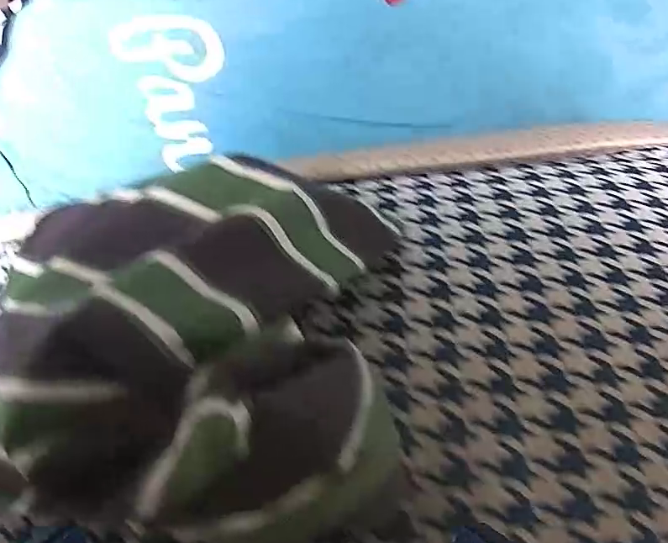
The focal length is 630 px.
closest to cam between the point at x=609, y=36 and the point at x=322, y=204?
The closer one is the point at x=322, y=204.

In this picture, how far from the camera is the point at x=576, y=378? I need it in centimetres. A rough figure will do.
27 centimeters from the camera.

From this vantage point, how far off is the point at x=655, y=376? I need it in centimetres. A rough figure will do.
26 centimeters, roughly.

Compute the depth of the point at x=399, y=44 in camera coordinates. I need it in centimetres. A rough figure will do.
I'd say 43 centimeters.

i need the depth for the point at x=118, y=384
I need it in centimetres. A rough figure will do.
About 21 centimeters.

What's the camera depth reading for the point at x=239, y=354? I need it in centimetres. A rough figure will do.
Roughly 22 centimeters.

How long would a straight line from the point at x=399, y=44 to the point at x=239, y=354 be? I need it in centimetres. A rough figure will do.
I get 30 centimeters.

